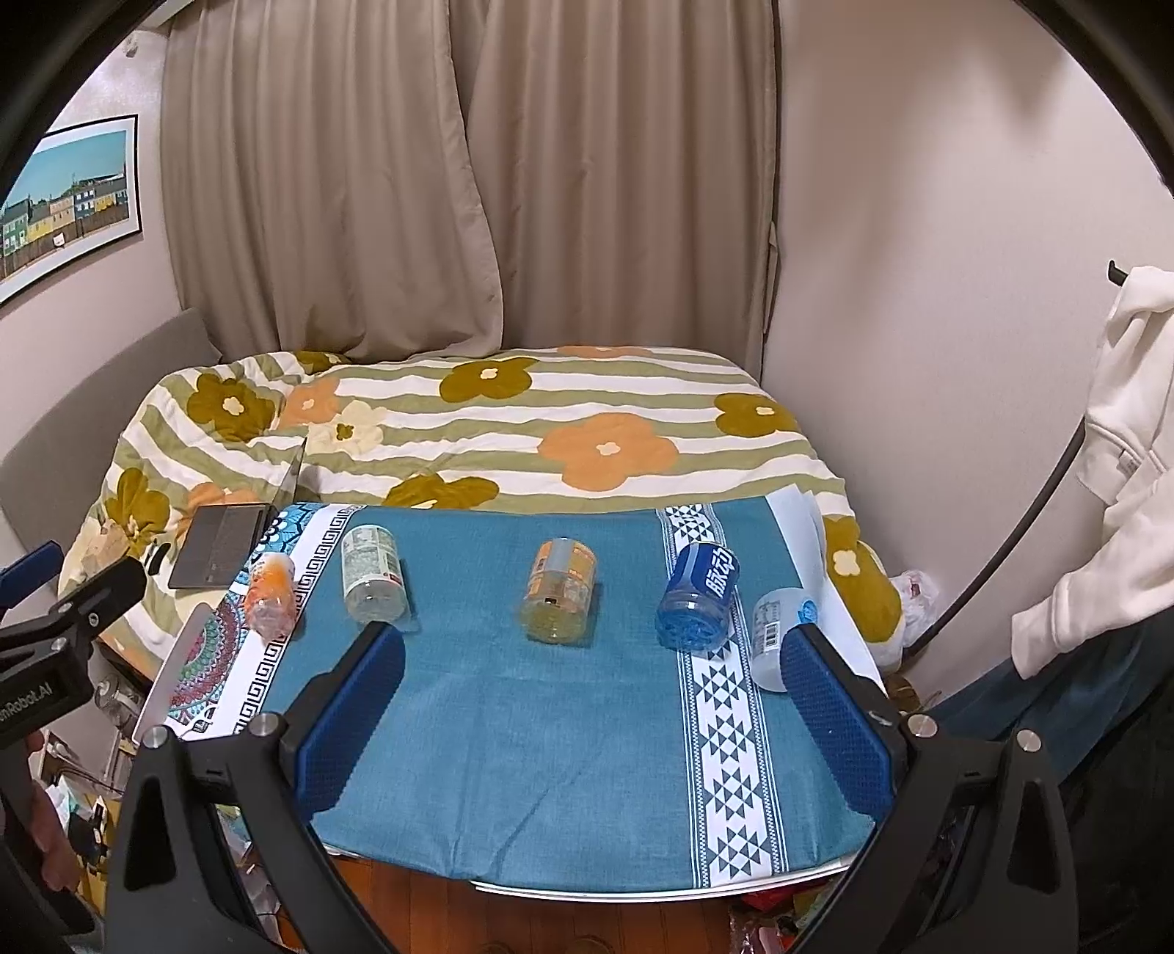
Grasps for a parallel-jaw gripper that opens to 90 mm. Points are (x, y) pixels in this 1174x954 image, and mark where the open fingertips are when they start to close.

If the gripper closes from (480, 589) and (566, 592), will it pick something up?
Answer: No

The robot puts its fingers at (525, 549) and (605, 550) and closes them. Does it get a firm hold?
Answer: No

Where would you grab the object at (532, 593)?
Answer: [[521, 586], [602, 599]]

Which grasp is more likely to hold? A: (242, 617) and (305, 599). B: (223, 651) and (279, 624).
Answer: A

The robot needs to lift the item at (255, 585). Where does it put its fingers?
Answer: [[243, 622], [304, 593]]

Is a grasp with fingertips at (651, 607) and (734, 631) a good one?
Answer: Yes

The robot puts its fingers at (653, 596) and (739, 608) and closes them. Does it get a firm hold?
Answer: Yes

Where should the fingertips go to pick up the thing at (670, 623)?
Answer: [[656, 586], [740, 607]]

